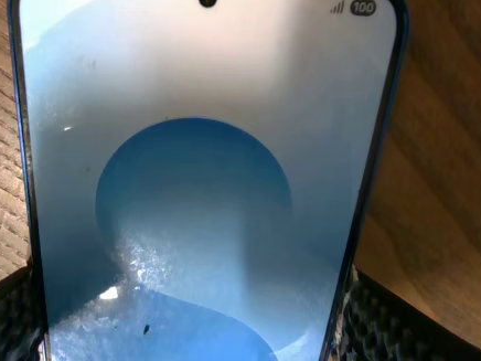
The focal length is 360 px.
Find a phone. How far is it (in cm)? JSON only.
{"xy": [206, 74], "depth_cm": 7.3}
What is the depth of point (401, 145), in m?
0.083
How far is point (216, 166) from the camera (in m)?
0.079
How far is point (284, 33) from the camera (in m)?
0.071
